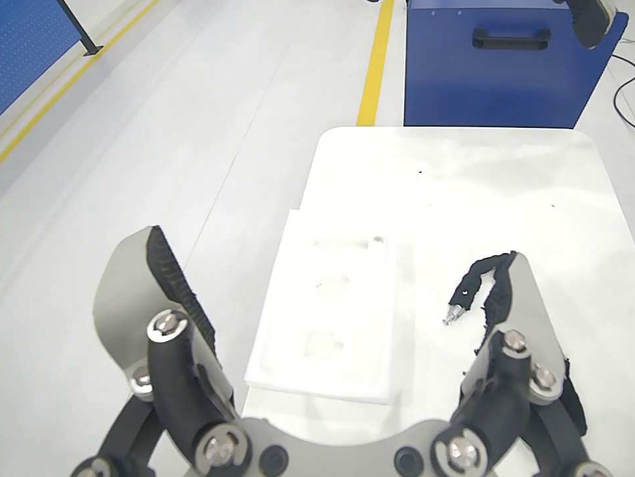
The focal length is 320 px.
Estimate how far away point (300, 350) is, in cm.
45.3
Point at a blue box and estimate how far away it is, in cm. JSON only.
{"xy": [456, 83], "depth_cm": 69.6}
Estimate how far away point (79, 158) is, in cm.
184.6
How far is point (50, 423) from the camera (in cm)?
104.0
